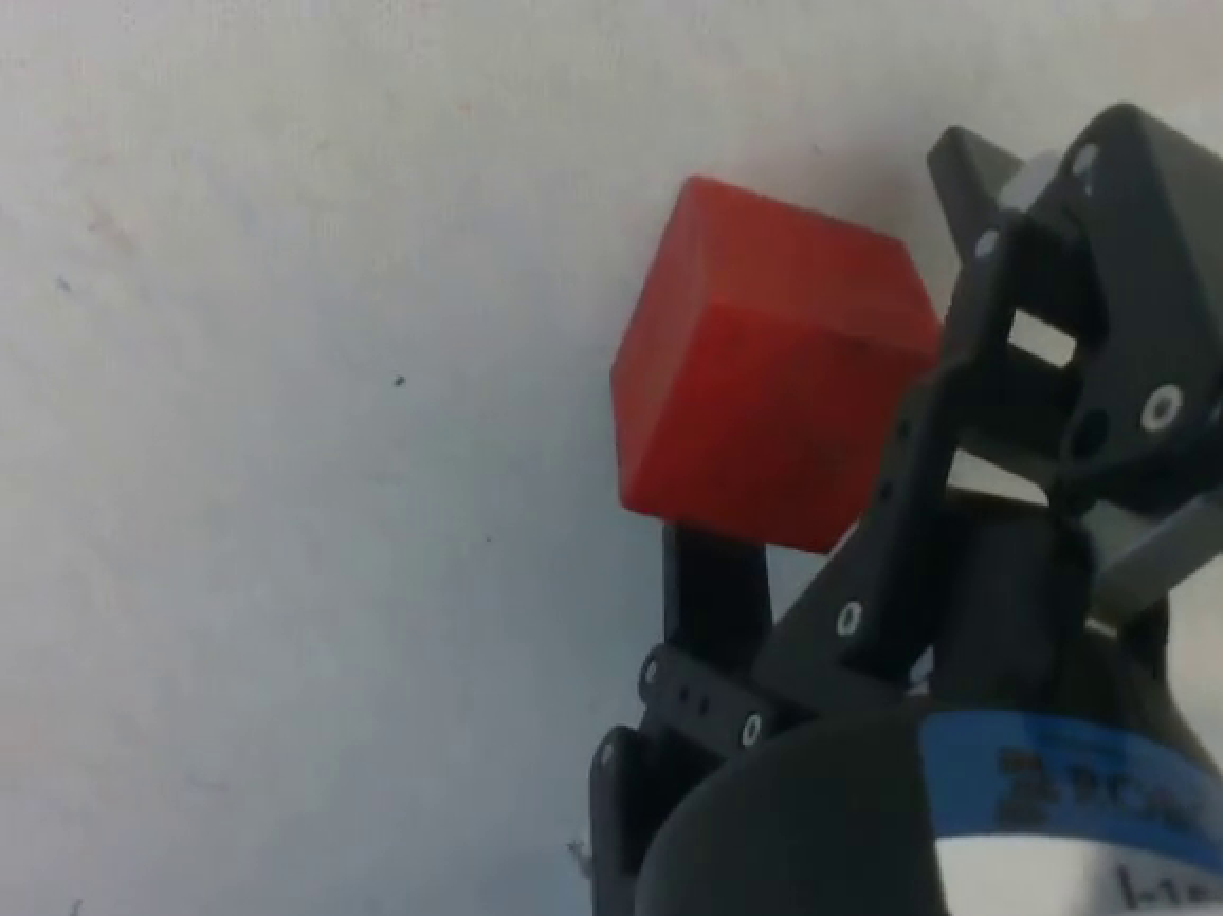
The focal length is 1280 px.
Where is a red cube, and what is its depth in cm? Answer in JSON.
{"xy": [783, 328], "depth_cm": 22.2}
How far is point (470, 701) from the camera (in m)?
0.35
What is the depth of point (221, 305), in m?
0.27
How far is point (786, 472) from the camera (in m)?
0.24
